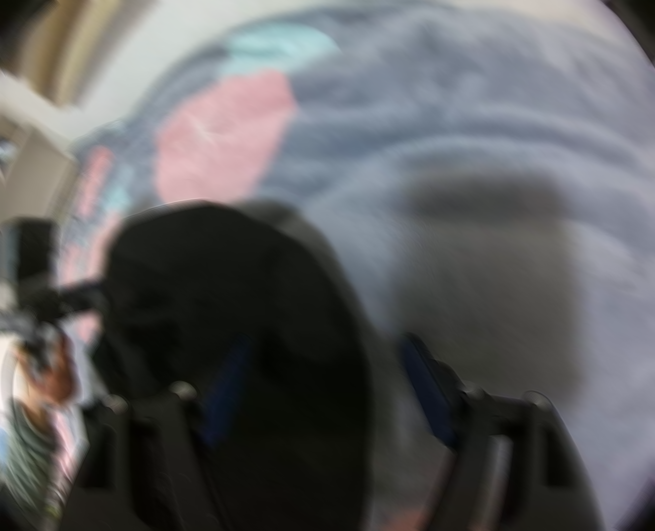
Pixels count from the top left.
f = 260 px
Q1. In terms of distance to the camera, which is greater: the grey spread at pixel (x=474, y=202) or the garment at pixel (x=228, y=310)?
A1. The garment.

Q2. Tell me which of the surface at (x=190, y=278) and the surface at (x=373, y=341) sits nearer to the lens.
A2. The surface at (x=373, y=341).

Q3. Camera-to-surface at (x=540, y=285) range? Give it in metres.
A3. 0.084 m.

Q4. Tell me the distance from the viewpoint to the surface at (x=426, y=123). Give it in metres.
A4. 0.118 m.

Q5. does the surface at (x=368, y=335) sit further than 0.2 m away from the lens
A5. No.

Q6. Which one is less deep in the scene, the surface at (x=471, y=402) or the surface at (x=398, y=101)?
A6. The surface at (x=471, y=402).

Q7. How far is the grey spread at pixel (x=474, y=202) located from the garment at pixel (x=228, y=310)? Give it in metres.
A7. 0.142 m.

